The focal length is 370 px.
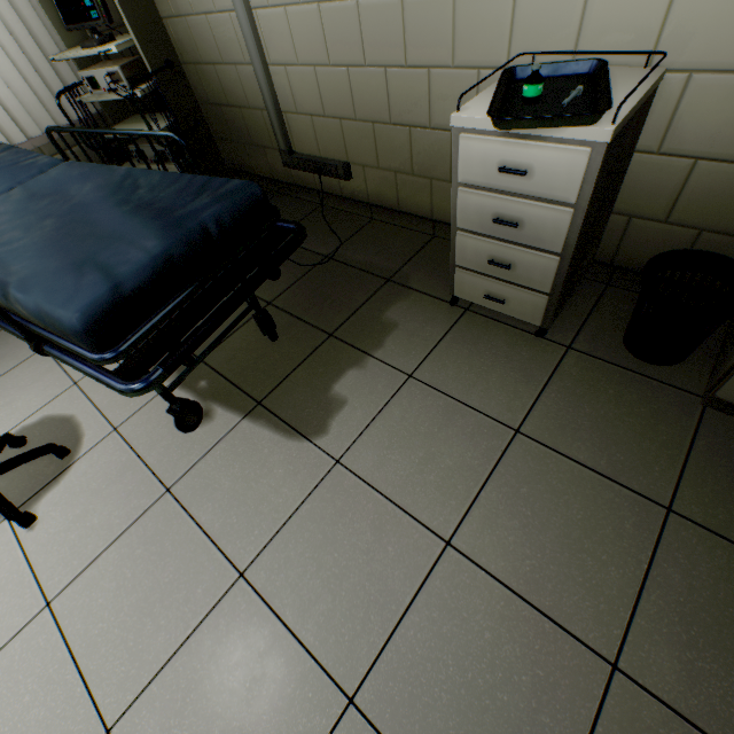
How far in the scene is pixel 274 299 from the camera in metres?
2.17

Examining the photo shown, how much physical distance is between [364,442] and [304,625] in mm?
637

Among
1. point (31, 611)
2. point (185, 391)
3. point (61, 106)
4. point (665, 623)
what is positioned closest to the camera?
point (665, 623)

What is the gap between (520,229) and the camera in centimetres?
135

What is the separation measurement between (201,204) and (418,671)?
1.55 meters

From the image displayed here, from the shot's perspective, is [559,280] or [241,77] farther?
[241,77]

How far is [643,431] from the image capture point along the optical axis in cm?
134

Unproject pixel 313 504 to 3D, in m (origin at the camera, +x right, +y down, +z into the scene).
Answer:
(-0.20, 0.51, 1.37)

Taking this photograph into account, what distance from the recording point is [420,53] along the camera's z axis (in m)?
1.66

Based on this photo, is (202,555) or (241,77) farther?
(241,77)

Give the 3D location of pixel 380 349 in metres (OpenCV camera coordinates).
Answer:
(0.06, -0.09, 1.79)

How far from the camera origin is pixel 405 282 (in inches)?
81.7

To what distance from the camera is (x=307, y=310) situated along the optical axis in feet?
6.76

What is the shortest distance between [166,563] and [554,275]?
178 cm

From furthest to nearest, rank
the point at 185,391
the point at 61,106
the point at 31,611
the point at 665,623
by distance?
1. the point at 61,106
2. the point at 185,391
3. the point at 31,611
4. the point at 665,623

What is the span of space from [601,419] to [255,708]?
147cm

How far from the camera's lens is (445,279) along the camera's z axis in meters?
2.04

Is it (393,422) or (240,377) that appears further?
(240,377)

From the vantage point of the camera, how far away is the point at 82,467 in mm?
1638

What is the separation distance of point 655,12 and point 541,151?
58 cm

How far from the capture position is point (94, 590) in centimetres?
130

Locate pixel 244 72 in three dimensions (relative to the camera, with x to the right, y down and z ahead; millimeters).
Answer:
(-801, -1930, 2408)

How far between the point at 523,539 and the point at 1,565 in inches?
76.1
